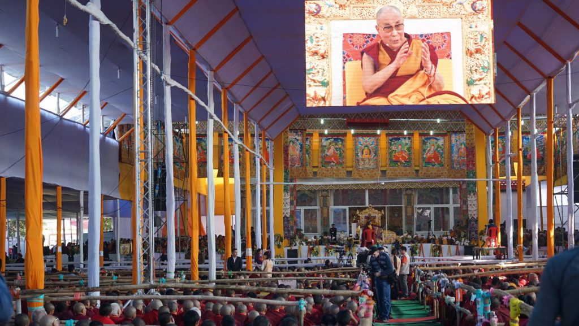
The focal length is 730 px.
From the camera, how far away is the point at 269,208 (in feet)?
111

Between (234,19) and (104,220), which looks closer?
(234,19)

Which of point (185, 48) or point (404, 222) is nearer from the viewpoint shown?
point (185, 48)

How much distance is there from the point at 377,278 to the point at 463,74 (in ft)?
23.6

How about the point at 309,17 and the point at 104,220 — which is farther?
the point at 104,220

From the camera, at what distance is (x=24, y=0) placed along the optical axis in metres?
18.7

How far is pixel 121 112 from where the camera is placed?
34.5 metres

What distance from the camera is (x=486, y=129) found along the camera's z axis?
3441 centimetres

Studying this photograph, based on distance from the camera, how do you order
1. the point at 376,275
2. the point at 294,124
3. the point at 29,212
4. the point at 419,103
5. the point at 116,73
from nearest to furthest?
the point at 29,212 → the point at 376,275 → the point at 419,103 → the point at 116,73 → the point at 294,124

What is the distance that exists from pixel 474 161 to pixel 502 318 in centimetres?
3008

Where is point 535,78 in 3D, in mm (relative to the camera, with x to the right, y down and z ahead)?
(8343, -2854, 24781)

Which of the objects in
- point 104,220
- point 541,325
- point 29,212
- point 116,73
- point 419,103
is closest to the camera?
point 541,325

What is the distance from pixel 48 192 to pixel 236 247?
1227 cm

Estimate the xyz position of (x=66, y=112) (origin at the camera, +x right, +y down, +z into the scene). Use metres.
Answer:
(-9.02, -2.06, 29.58)

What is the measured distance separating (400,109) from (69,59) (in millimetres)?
19063

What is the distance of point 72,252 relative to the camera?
35531 mm

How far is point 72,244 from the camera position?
38.2m

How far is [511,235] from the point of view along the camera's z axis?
94.8 ft

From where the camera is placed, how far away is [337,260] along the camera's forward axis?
29406 mm

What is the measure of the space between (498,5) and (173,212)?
460 inches

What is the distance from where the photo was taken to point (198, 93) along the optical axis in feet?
101

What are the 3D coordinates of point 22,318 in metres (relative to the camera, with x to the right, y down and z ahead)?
(-2.80, 1.64, 7.66)

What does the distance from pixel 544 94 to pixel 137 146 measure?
21246 mm
